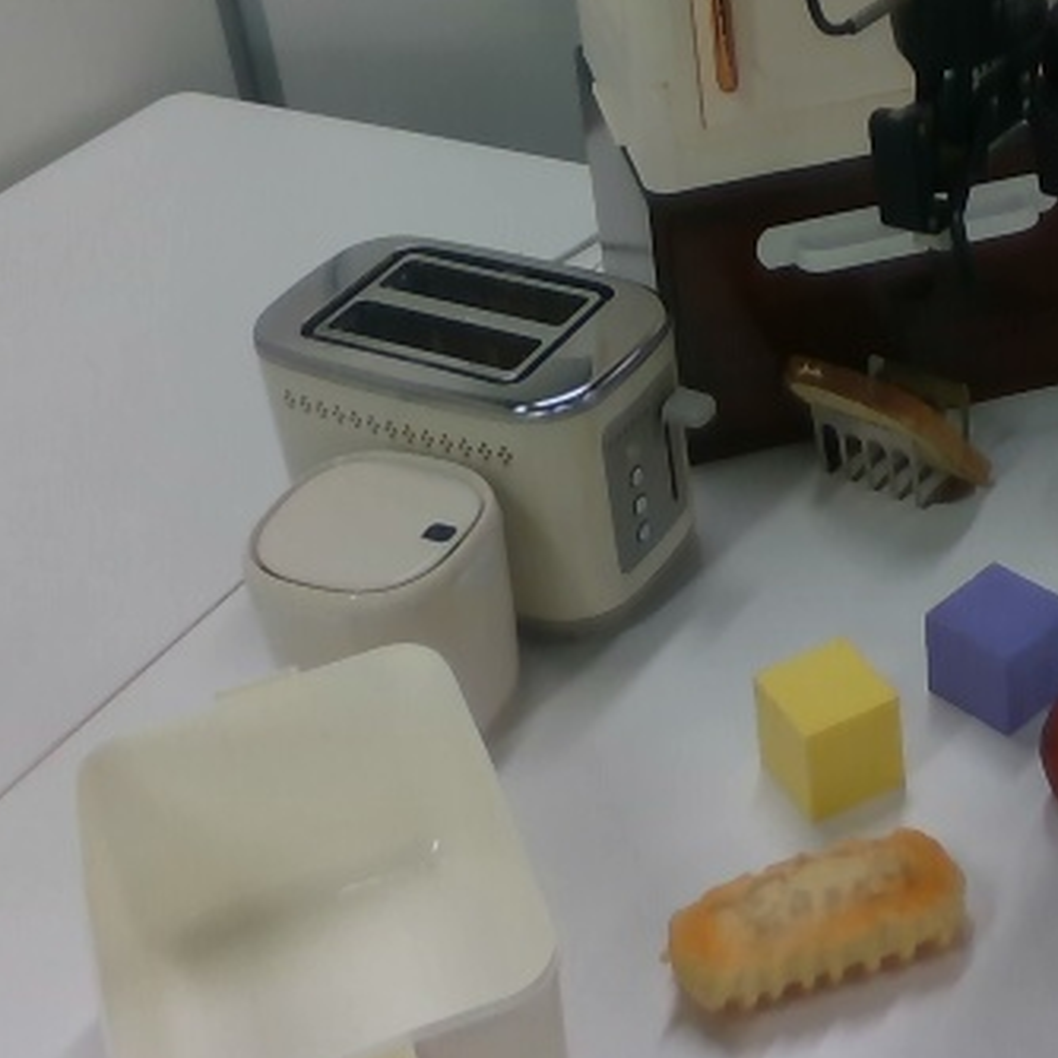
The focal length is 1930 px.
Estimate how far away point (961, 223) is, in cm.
94.1
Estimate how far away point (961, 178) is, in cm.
93.1
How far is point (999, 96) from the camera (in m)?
0.93
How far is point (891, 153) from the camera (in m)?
0.92
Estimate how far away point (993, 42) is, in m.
0.90
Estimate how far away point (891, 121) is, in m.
0.91
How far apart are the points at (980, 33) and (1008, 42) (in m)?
0.01
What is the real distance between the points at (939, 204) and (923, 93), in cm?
5.4
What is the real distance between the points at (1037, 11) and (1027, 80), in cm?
4.6
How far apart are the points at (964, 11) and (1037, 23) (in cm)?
4.1
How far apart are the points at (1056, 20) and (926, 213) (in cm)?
13.3
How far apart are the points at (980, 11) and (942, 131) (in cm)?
7.3
